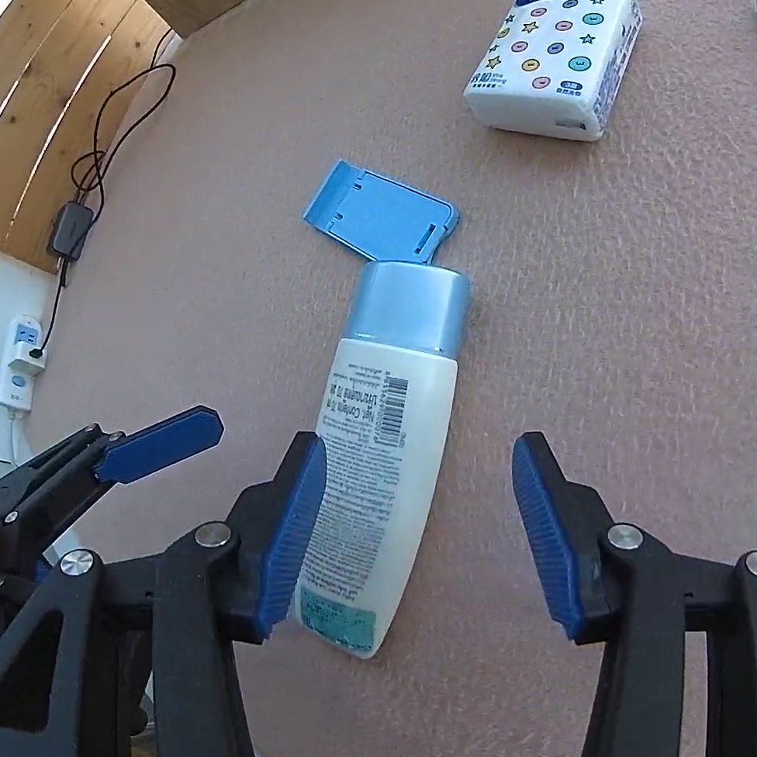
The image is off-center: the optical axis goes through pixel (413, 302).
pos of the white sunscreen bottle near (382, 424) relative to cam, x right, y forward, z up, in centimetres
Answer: (-1.1, 14.9, -3.3)
